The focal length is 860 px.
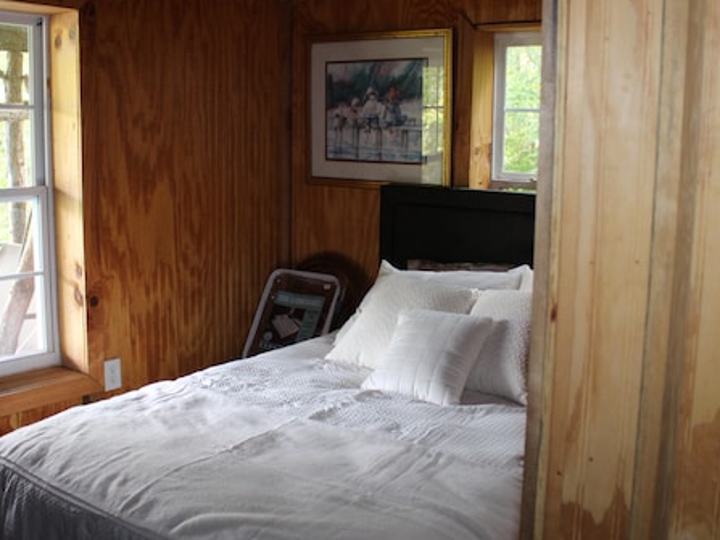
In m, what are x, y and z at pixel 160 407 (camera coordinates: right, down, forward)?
(-0.64, 0.44, 2.76)

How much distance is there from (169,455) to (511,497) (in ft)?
3.06

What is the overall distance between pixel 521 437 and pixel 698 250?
1.73 meters

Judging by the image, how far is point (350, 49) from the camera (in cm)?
405

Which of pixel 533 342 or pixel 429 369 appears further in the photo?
pixel 429 369

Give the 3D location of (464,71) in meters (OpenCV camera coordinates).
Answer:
(0.46, -0.87, 3.74)

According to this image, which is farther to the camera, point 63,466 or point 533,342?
point 63,466

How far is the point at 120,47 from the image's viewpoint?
354 cm

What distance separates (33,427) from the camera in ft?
8.58

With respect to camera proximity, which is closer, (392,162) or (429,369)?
(429,369)

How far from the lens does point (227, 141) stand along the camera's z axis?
13.4 ft

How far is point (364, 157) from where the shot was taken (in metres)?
4.08

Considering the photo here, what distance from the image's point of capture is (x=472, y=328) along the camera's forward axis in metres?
2.96

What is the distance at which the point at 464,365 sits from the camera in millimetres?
2897

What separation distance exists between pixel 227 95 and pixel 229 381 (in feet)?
5.18

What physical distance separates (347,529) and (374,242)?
7.47ft

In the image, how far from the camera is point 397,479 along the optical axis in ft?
7.32

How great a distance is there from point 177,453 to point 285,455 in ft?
0.98

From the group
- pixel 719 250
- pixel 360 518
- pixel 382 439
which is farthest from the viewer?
pixel 382 439

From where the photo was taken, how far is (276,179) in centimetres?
438

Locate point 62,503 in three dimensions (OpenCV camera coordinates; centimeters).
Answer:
(-77, 60, 223)

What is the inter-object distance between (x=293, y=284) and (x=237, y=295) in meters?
0.28

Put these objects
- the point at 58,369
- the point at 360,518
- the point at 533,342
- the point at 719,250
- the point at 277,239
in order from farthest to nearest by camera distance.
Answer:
the point at 277,239
the point at 58,369
the point at 360,518
the point at 533,342
the point at 719,250
